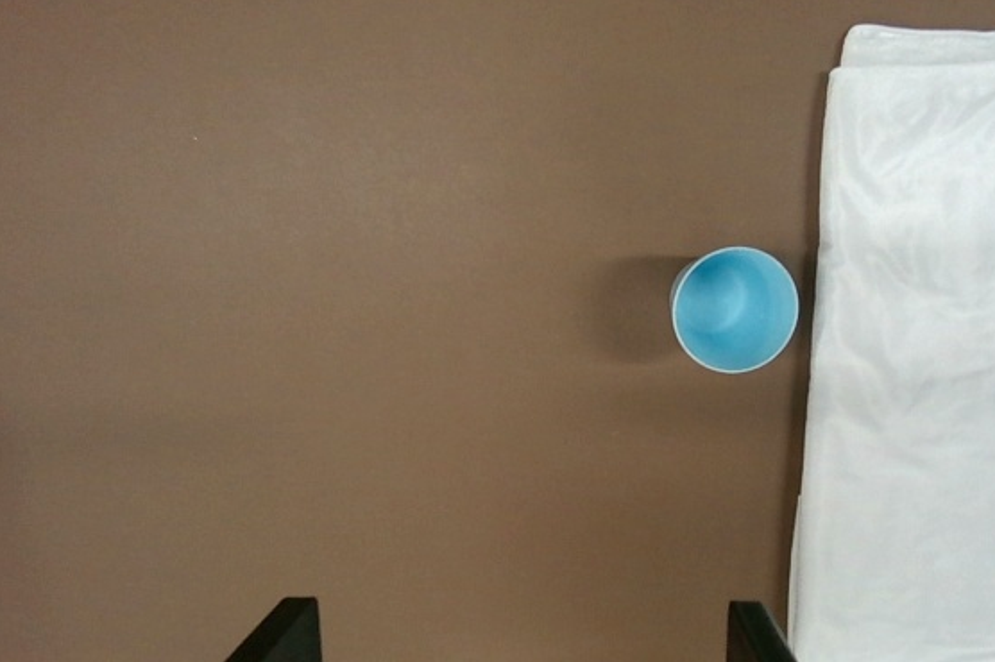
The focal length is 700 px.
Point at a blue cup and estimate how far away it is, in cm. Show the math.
Location: (732, 310)
Edge pixels: (735, 247), (735, 373)
Size in pixels = 373 - 247 = 126 px
Real size ≈ 8.2 cm
Depth = focal length × real size / size in pixels = 700 × 8.2 / 126 = 45.6 cm
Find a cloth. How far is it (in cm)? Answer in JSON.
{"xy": [974, 394], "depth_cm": 50.6}
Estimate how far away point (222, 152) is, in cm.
48.1
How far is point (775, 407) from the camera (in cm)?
51.9
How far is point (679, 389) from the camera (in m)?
0.516
